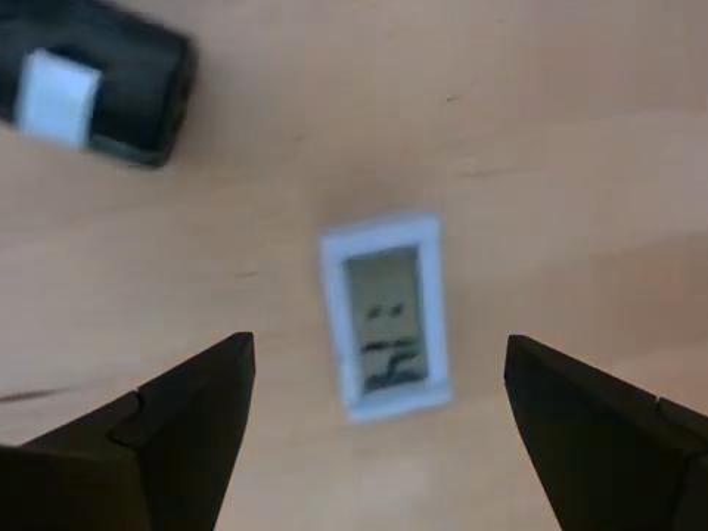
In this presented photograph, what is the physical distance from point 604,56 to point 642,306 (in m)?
0.092

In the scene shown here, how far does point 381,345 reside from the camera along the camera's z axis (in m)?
0.166

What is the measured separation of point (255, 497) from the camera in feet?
0.574

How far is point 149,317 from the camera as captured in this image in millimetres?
146

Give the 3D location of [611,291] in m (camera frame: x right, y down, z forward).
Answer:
(0.094, 0.010, 0.179)

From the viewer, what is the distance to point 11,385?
0.471 ft

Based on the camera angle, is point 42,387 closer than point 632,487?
No

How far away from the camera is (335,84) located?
138mm

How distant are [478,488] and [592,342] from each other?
2.92 inches

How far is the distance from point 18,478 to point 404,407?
0.487 feet

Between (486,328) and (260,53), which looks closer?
(260,53)

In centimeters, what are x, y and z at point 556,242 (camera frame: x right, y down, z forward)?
(7.0, -0.8, 16.8)

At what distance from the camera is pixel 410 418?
0.584 feet

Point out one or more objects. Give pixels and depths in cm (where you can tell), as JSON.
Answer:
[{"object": "black-white chunk", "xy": [80, 80], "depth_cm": 9.6}, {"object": "grey window", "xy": [388, 316]}]

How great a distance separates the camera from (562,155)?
0.159m

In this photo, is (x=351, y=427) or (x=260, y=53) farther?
(x=351, y=427)

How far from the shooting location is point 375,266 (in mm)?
157
